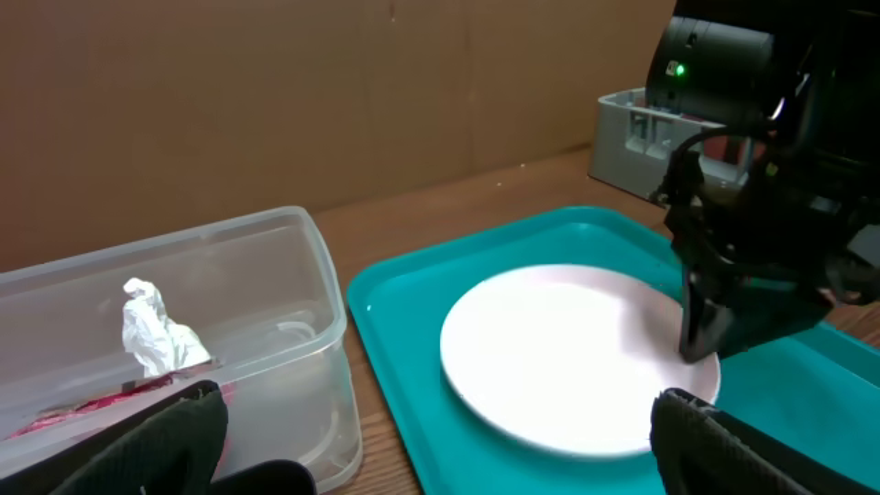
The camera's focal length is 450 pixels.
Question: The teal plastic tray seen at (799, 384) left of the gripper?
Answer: No.

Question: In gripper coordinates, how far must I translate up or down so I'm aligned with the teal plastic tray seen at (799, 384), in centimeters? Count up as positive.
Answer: -13.5

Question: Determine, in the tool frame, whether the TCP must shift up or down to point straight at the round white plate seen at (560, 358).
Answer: down

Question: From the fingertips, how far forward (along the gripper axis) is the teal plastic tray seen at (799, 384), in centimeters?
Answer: 15.1

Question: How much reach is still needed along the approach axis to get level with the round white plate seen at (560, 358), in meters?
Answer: 0.186

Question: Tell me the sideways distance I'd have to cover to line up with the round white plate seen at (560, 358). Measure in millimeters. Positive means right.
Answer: +87

